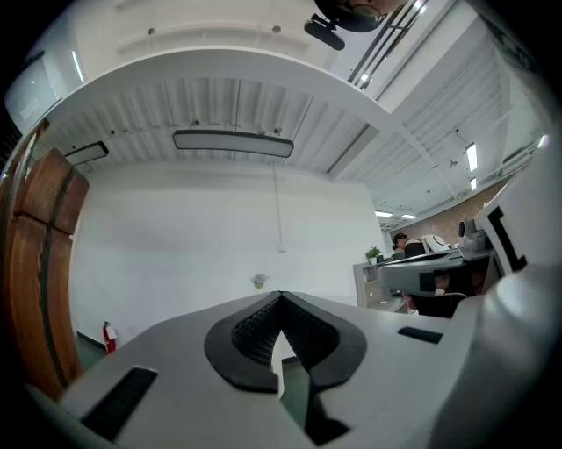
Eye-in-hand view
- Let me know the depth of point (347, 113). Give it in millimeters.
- 1137 mm
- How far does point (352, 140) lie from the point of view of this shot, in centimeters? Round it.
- 151 cm
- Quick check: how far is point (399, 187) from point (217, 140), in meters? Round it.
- 3.85 m
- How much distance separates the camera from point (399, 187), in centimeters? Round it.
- 260 cm
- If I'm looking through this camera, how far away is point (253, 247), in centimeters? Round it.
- 142 cm
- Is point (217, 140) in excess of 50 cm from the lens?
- yes
